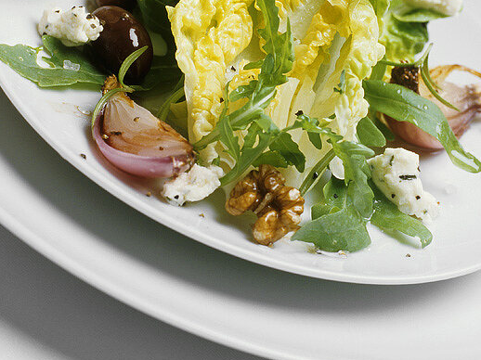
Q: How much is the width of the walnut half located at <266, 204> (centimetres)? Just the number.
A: 2.8
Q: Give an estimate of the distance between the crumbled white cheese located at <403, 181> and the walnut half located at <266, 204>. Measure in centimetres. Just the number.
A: 6.2
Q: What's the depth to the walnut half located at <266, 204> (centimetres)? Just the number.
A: 54.7
